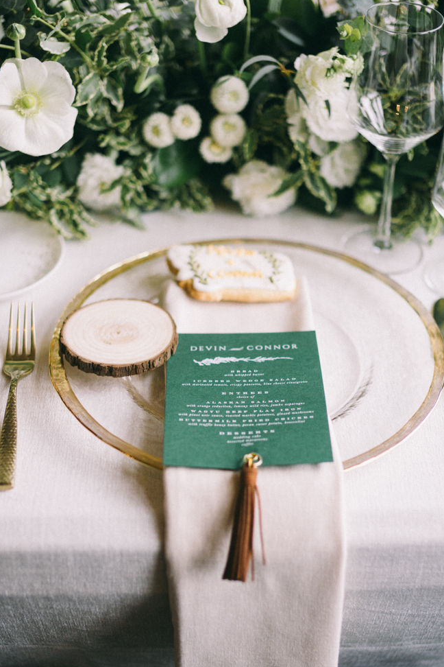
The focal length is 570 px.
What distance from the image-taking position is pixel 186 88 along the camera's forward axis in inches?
36.0

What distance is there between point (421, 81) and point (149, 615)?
700 mm

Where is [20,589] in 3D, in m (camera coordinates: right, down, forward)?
(-0.20, 0.25, 0.55)

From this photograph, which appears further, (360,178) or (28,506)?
(360,178)

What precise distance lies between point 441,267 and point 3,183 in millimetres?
657

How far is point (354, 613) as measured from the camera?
0.58 metres

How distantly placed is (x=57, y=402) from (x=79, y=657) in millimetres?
302

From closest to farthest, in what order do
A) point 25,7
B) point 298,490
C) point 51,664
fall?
point 298,490 → point 51,664 → point 25,7

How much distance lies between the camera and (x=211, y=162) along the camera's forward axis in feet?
3.25

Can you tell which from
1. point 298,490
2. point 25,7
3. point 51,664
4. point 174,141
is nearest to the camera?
point 298,490

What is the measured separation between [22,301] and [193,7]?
1.64 feet

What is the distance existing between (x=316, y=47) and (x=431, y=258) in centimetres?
37

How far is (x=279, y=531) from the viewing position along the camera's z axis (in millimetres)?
505

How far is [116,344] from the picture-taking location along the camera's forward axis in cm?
65

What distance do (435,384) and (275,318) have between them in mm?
218

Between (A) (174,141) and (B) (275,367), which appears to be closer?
(B) (275,367)

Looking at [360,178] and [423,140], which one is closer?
[423,140]

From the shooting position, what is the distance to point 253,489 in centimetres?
51

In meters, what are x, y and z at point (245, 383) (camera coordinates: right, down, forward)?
(0.03, 0.06, 0.64)

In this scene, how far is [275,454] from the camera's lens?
21.6 inches

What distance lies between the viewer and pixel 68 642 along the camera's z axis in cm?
61

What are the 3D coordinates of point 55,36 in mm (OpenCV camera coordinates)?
(-224, -400, 791)

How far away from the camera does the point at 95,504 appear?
547 millimetres
